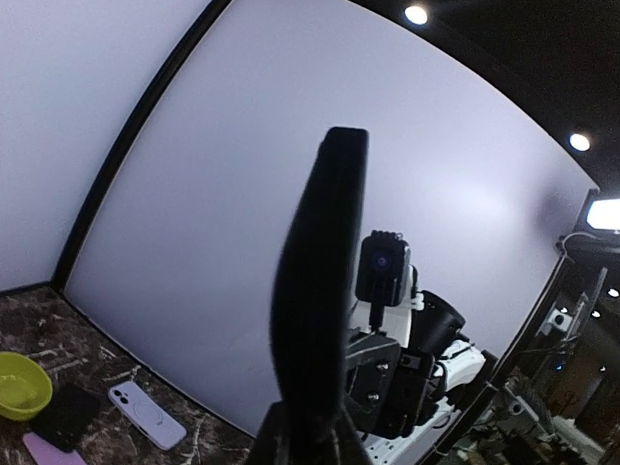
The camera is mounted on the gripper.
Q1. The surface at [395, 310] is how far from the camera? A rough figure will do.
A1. Depth: 255mm.

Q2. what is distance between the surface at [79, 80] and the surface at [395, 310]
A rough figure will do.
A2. Somewhere around 629mm.

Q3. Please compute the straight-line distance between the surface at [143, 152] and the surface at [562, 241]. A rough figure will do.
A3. Roughly 989mm in a straight line.

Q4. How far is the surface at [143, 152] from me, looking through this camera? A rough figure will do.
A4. Depth: 709mm.

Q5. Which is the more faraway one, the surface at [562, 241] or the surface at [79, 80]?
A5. The surface at [562, 241] lies farther out.

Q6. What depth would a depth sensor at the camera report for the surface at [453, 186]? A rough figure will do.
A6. It's about 676mm away.

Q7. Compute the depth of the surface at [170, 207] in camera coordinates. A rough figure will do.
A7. Roughly 707mm from the viewpoint.

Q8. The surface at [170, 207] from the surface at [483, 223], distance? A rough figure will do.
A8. It's about 678mm.

